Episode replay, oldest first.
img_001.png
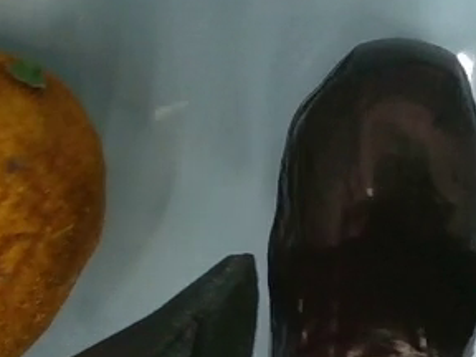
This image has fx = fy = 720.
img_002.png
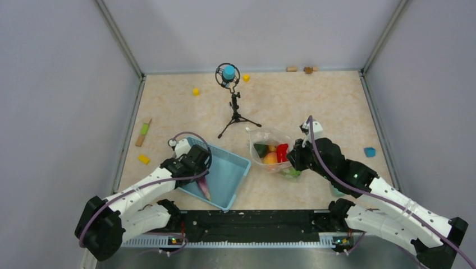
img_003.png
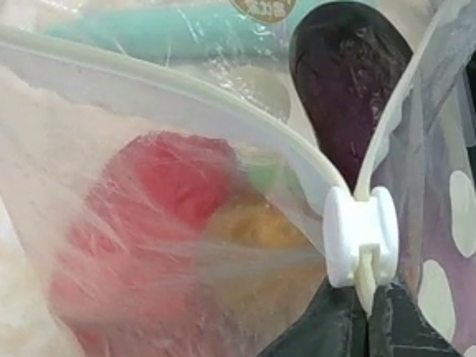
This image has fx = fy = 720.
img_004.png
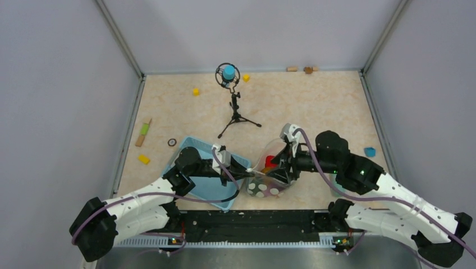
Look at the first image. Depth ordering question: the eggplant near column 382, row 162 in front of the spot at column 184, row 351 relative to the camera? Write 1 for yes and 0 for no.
0

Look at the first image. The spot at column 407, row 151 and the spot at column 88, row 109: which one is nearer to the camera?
spot at column 407, row 151

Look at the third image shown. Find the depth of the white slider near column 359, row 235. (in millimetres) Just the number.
117

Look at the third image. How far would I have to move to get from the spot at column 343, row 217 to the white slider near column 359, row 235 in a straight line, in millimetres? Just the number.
4

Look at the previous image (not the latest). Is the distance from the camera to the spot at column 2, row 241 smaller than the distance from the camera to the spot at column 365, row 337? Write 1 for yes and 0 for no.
0

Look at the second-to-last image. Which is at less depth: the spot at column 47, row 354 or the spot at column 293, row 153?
spot at column 293, row 153

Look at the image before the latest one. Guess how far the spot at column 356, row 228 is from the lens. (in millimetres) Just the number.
117

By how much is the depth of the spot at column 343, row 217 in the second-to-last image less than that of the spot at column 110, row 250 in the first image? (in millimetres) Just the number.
54

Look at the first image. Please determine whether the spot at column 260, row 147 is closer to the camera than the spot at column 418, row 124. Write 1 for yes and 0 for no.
0

